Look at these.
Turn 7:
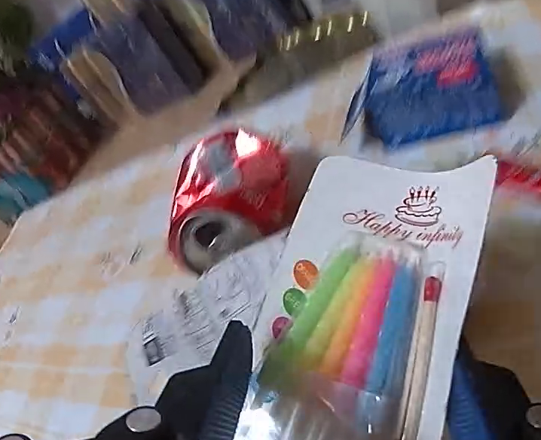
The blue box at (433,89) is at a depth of 10.0 inches.
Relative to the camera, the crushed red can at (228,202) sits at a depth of 10.1 inches.
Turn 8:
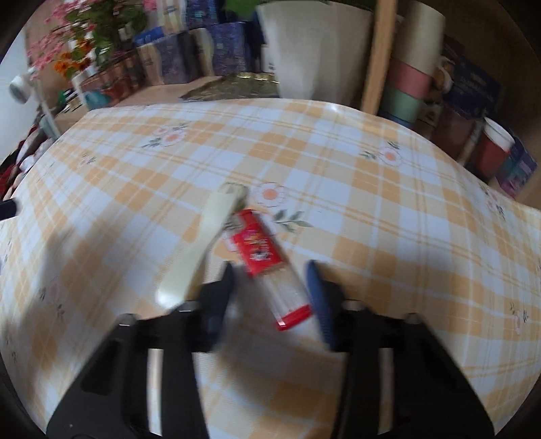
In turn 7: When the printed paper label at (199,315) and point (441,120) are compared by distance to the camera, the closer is the printed paper label at (199,315).
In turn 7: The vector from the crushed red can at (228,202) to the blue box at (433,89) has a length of 5.3 inches.
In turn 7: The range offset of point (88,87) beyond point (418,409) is 25.6 inches.
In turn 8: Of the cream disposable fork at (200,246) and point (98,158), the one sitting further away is point (98,158).
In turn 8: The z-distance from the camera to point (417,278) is 4.7 inches.
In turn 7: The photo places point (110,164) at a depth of 27.2 inches.
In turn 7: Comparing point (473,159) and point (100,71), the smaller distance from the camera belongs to point (473,159).
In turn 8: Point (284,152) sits 7.9 inches from the camera.
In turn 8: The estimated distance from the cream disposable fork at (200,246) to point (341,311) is 4.0 inches.
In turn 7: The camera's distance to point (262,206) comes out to 10.3 inches.
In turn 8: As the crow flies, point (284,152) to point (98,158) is 10.7 inches.
